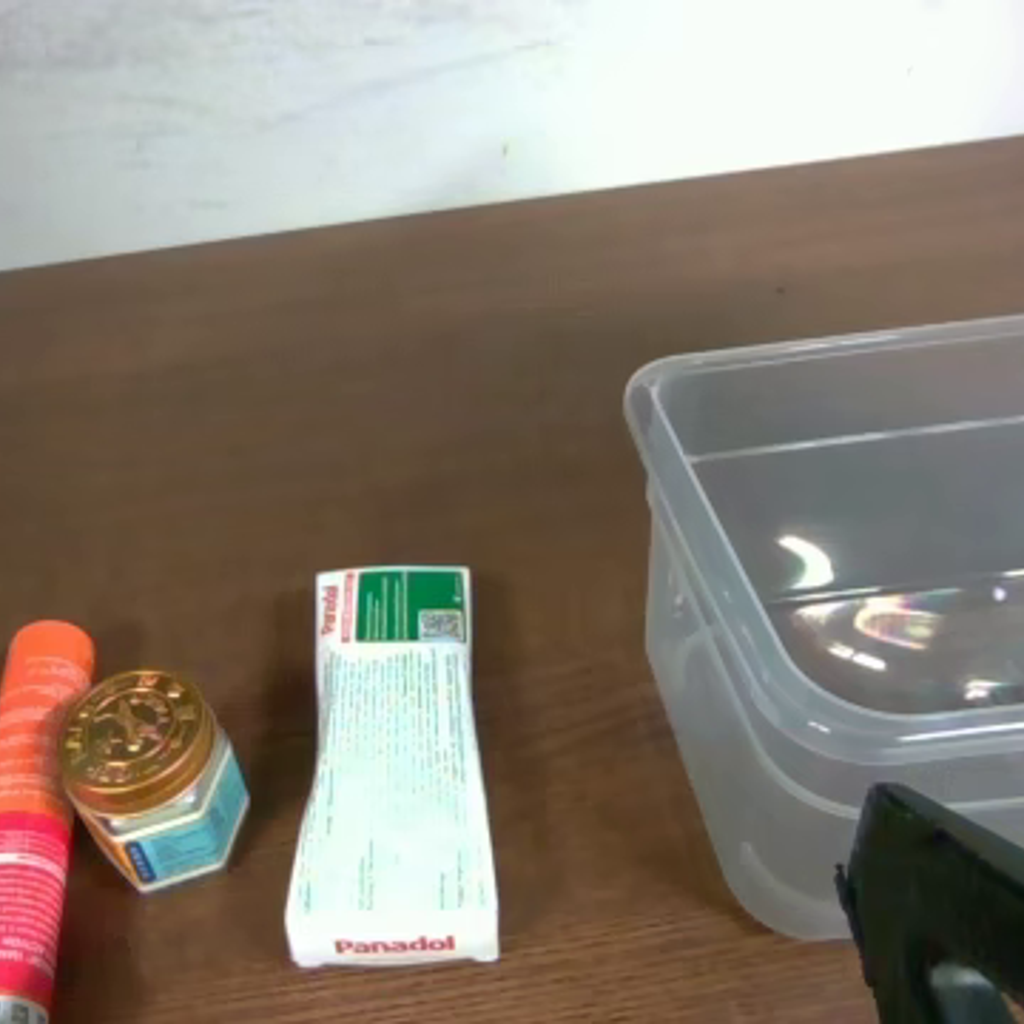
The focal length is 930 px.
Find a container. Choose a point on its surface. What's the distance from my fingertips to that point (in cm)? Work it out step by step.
Where the fingertips would meet: pixel (404, 841), depth ~ 9.5 cm
Container: pixel (155, 780), depth ~ 23.0 cm
Ahead = object depth - fingertip depth = 23.0 - 9.5 = 13.5 cm
Right of the fingertips ~ -6.4 cm
Down from the fingertips ~ 3.3 cm
Straight-line distance = sqrt(ahead**2 + right**2 + down**2) = sqrt(13.5**2 + (-6.4)**2 + 3.3**2) = 15.3 cm
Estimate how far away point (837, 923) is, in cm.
22.5
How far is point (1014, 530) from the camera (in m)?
0.31
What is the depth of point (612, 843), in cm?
25.5
